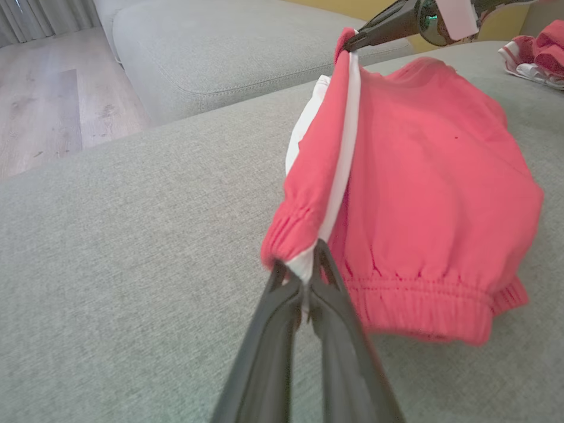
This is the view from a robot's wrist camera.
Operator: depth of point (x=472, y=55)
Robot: ~0.416 m
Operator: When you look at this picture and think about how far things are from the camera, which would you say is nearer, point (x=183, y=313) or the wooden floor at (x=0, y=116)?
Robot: Point (x=183, y=313)
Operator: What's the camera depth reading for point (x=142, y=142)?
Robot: ~0.298 m
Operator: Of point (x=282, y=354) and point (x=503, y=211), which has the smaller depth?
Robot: Point (x=282, y=354)
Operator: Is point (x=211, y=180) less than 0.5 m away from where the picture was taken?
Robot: Yes
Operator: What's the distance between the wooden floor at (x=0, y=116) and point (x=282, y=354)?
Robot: ~1.898 m
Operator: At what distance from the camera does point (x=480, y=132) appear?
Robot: ~0.200 m
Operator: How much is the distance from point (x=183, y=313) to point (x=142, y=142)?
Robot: ~0.212 m
